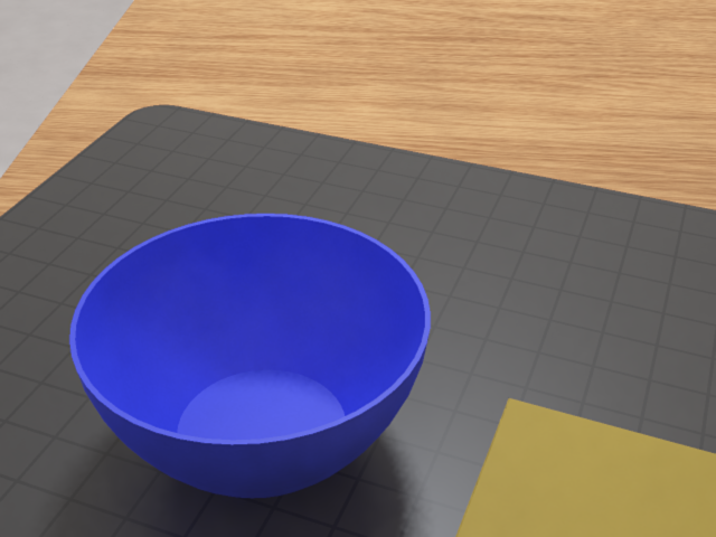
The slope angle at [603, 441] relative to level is 0 degrees.
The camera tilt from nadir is 53 degrees.
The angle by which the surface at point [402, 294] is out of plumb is 13 degrees.
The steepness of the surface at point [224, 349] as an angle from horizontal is 52 degrees.
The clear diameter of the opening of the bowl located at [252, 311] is 95 millimetres.
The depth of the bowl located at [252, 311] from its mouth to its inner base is 45 millimetres.
